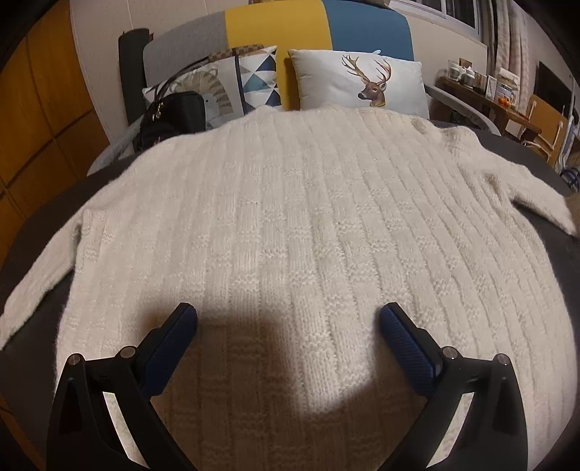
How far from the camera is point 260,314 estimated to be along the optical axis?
0.114 m

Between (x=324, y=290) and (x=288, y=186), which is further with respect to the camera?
(x=288, y=186)

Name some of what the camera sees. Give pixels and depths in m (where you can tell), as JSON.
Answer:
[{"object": "black handbag", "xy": [174, 116], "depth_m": 0.533}, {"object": "dark grey bed", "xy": [47, 202]}, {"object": "wooden wardrobe", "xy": [36, 108]}, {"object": "cream ribbed knit sweater", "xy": [290, 225], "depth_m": 0.154}, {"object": "cluttered wooden desk", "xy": [486, 94]}]

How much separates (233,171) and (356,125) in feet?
0.551

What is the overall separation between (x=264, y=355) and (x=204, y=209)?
0.407ft

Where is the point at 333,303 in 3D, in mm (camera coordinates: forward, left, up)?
(115, -25, -34)

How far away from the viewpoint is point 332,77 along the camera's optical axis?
0.572 m

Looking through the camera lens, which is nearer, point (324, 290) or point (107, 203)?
point (324, 290)

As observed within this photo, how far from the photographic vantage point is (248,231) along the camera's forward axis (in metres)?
0.154

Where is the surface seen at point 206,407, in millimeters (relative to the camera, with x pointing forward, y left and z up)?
(84, 40, -84)

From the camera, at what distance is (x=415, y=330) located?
0.079 metres

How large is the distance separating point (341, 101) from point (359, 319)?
72.4cm

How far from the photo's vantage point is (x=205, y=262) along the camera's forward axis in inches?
5.51

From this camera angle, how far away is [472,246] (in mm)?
127

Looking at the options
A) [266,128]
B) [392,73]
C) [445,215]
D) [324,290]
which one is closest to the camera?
[324,290]

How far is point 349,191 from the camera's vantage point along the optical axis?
0.171m

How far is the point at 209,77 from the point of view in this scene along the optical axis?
1.828ft

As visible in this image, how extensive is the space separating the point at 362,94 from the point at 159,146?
646mm
